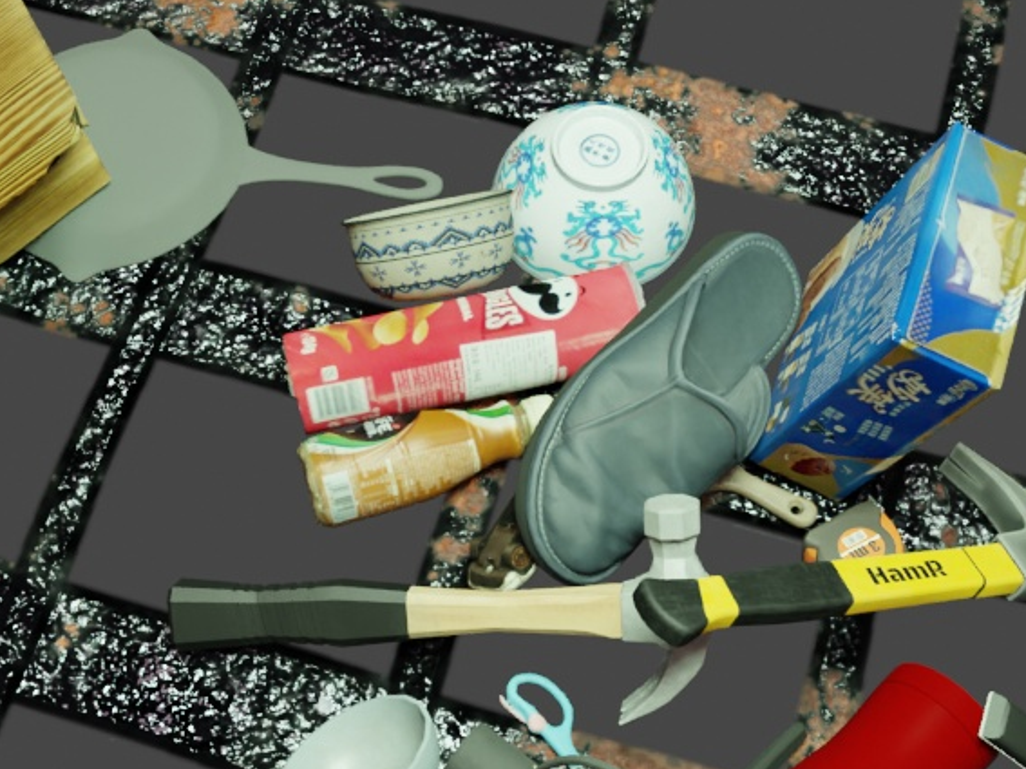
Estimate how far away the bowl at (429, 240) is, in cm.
109.8
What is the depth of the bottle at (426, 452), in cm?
105.9
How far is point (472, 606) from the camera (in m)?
0.977
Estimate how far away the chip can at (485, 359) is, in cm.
108.3
